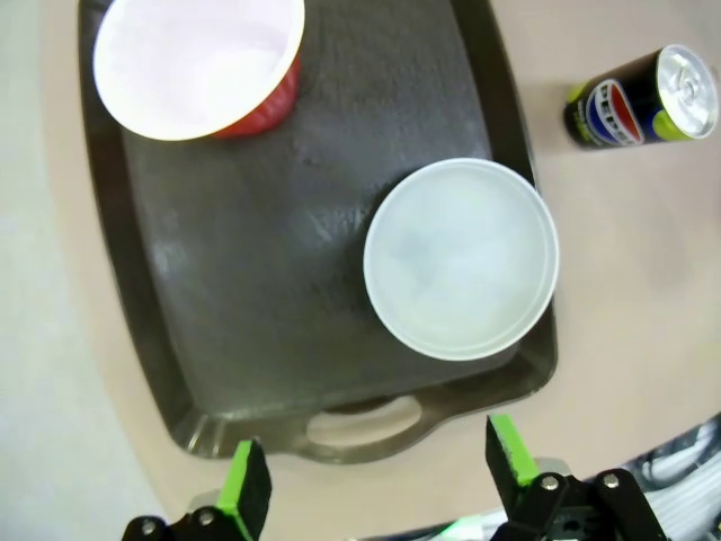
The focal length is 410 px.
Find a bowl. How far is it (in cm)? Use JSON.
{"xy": [461, 257], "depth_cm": 24.5}
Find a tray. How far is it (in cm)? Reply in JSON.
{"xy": [260, 283], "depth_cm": 26.4}
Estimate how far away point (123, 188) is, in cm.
24.4
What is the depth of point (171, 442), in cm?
28.3
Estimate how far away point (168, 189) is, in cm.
24.9
